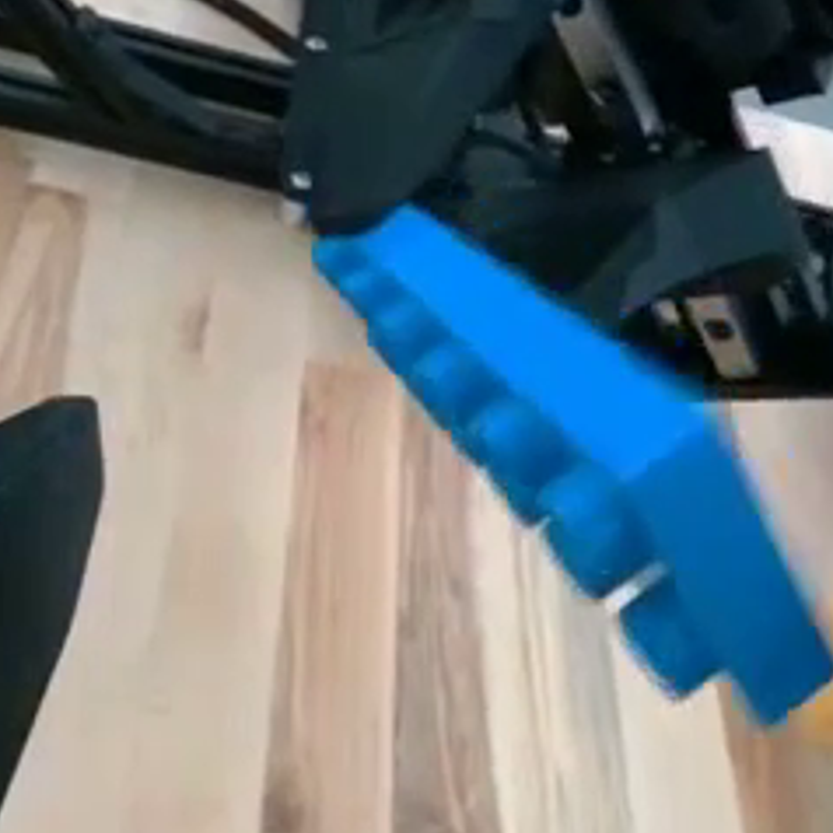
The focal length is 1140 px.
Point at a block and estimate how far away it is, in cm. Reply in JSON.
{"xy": [579, 425], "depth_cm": 9.2}
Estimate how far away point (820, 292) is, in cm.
23.1
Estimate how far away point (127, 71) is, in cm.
51.2
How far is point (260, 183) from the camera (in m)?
0.550
